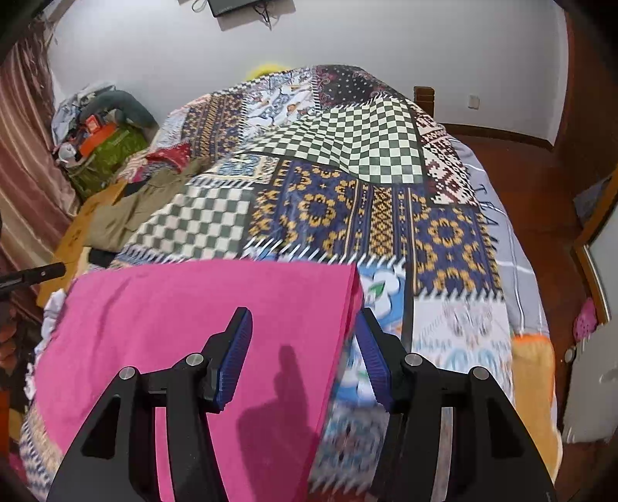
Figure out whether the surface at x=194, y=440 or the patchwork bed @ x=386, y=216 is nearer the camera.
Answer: the surface at x=194, y=440
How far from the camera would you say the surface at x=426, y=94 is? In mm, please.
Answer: 564mm
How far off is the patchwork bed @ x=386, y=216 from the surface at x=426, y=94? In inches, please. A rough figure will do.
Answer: 25in
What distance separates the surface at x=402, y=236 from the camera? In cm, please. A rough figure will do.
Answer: 24cm
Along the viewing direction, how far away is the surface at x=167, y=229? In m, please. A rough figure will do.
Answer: 0.26m
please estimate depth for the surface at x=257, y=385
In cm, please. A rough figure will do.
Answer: 14cm
